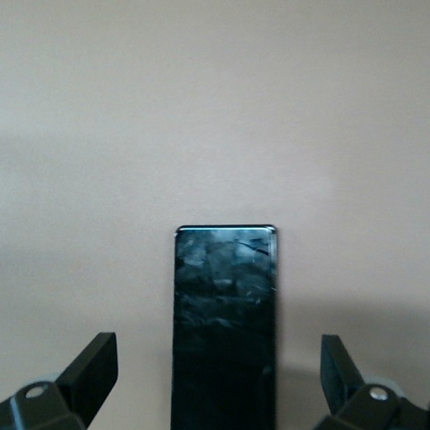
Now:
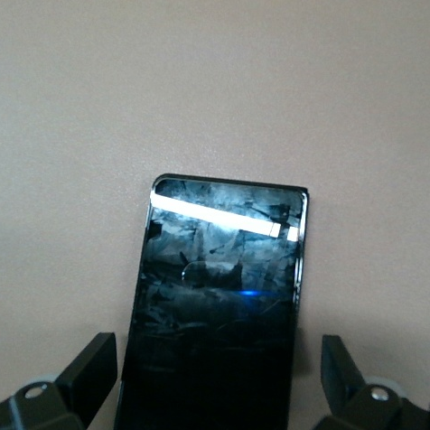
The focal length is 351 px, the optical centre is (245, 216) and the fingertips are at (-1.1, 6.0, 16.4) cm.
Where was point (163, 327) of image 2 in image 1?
[193, 323]
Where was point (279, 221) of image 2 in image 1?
[257, 249]
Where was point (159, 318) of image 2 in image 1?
[190, 318]
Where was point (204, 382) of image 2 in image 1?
[222, 355]
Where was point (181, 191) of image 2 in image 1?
[193, 236]
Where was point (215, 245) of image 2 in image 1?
[218, 269]
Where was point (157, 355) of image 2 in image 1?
[192, 341]
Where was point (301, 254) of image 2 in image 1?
[274, 268]
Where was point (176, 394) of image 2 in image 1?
[206, 364]
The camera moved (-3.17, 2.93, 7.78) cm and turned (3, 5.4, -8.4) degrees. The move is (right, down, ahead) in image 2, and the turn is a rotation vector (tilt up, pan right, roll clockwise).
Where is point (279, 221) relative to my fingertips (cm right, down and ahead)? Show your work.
In image 1: (257, 249)
Lens distortion: small
With the camera's turn undone = (257, 249) rotated by (-3, -5.4, 8.4) degrees = (218, 267)
Shift in x = 218 - 279 = -61 px
Pixels from centre = 218 - 245 = -27 px
Depth = (focal length × move right - pixels from centre × move ahead) / shift = (351 × (-3.17) - (-27) × 7.78) / (-61) = (-1112.67 - (-210.06)) / (-61) = -902.61 / (-61) = 14.8 cm
Right of the camera = (x - centre x) × depth / focal length = (279 - 245) × 14.8 / 351 = 1.4 cm
Down from the camera = (y - centre y) × depth / focal length = (221 - 216) × 14.8 / 351 = 0.2 cm
From the fingertips = (right, down, depth) - fingertips = (1.4, 0.2, 14.8) - (-1.1, 6.0, 16.4) = (2.5, -5.8, -1.6) cm
Between the fingers? no
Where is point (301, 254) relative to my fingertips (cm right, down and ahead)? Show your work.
In image 1: (274, 268)
Lens distortion: small
With the camera's turn undone = (274, 268) rotated by (-3, -5.4, 8.4) degrees = (232, 288)
Shift in x = 232 - 301 = -69 px
Pixels from centre = 232 - 245 = -13 px
Depth = (focal length × move right - pixels from centre × move ahead) / shift = (351 × (-3.17) - (-13) × 7.78) / (-69) = (-1112.67 - (-101.14)) / (-69) = -1011.53 / (-69) = 14.7 cm
Right of the camera = (x - centre x) × depth / focal length = (301 - 245) × 14.7 / 351 = 2.3 cm
Down from the camera = (y - centre y) × depth / focal length = (254 - 216) × 14.7 / 351 = 1.6 cm
From the fingertips = (right, down, depth) - fingertips = (2.3, 1.6, 14.7) - (-1.1, 6.0, 16.4) = (3.4, -4.4, -1.7) cm
Between the fingers? no
